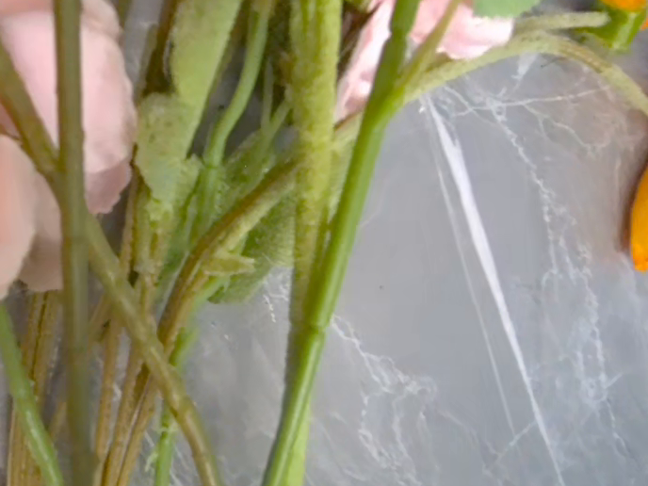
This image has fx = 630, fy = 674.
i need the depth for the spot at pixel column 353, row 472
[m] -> 0.194 metres
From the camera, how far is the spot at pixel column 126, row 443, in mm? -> 132 millimetres
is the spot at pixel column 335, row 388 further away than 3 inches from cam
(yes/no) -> yes
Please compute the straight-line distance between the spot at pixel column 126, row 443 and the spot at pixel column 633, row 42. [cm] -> 21.1 centimetres
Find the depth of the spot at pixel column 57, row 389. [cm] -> 14.0 centimetres
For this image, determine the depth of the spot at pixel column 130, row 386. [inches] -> 5.2 inches
